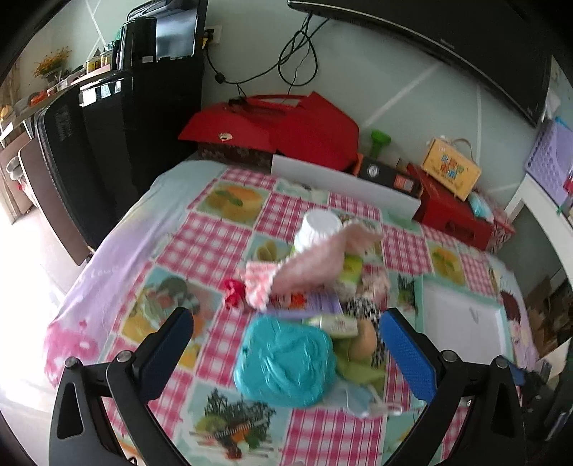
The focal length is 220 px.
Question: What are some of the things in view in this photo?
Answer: In view are a teal rounded object, a white cylindrical object, red bags, a white tray, a checkered tablecloth, black cables and a wall-mounted screen.

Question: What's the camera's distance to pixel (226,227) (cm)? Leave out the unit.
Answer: 37.1

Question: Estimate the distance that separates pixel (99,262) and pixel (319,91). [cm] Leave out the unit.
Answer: 78.5

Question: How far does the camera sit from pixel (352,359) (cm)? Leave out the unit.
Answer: 22.6

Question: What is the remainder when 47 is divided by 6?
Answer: The remainder is 5, since 6 times 7 is 42.

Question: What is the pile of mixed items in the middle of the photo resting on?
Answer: A table with a patterned tablecloth

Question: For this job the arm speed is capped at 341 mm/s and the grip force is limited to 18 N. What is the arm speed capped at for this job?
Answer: 341 mm/s

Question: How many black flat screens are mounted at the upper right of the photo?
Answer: There is one black flat screen at the upper right.

